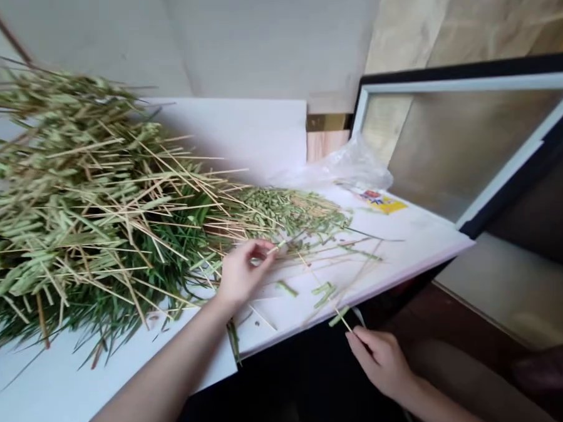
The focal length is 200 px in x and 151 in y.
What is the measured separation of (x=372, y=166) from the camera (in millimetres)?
579

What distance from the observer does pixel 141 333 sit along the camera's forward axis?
31.5 centimetres

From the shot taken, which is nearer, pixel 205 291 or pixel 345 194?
pixel 205 291

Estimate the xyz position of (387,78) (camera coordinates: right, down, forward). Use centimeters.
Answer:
(31.4, -52.1, 55.2)

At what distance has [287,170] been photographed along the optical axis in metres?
0.735

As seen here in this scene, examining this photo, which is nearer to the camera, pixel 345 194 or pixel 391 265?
pixel 391 265

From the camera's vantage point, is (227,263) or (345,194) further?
(345,194)

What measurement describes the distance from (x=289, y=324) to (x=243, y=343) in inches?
2.72

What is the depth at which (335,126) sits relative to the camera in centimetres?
89.7

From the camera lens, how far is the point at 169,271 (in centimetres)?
38.8

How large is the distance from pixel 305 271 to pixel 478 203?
1.446 ft

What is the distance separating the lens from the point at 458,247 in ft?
1.392

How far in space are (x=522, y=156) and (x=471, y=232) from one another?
24.2 centimetres

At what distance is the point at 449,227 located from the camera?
0.480 metres

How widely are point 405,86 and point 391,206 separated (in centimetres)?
47.7

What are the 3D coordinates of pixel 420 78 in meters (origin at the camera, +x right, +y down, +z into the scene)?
(0.405, -0.513, 0.532)

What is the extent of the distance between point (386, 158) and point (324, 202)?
11.38 inches

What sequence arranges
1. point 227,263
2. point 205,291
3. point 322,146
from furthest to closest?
point 322,146, point 205,291, point 227,263

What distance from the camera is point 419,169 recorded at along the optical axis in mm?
649

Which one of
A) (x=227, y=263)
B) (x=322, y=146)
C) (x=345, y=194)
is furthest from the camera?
(x=322, y=146)

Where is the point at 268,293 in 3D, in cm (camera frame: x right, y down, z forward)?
(-2.2, 19.1, 35.7)

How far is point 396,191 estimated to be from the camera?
681mm

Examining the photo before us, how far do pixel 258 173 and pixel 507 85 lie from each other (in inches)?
34.08
